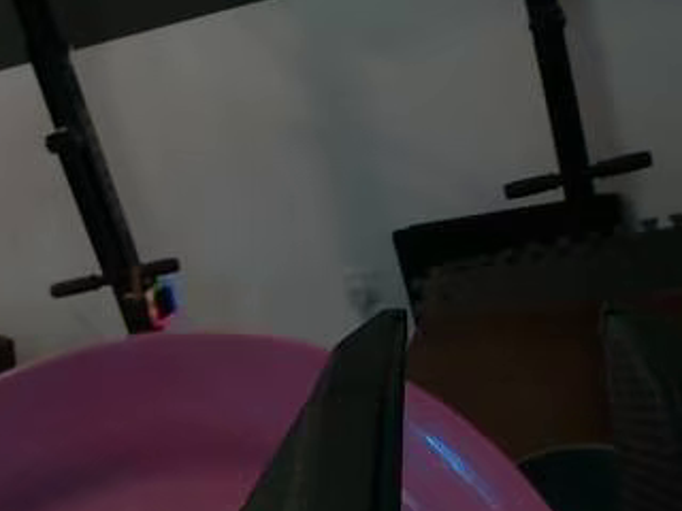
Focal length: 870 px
In this photo, does pixel (101,245) lie less than 80cm from the point the shot was taken from? Write 1 for yes and 0 for no. 0
In this photo, does pixel (531,11) lie less than 50cm from the point the shot was taken from? Write 1 for yes and 0 for no. 0
In this photo, does pixel (54,426) lie less than 13cm from the point the shot was taken from? Write 1 for yes and 0 for no. 0
In this photo, does pixel (585,169) lie less than 270cm from the point the shot was taken from? Write 1 for yes and 0 for no. 1
In this photo, does pixel (43,403) lie less than 11cm from the point the shot was taken from? Write 1 for yes and 0 for no. 0
